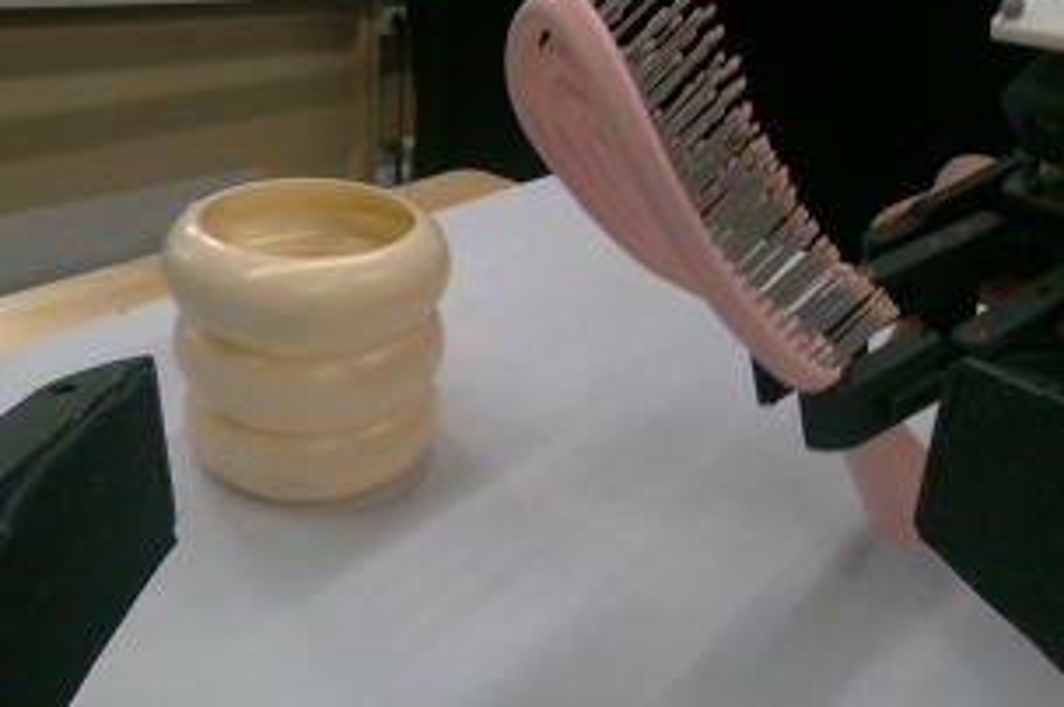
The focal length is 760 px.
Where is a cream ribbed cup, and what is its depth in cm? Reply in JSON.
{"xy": [257, 278], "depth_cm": 24.0}
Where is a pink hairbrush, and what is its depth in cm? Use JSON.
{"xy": [649, 141], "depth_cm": 14.1}
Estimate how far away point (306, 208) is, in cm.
31.0
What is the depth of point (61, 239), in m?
1.90
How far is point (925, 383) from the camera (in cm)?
20.3
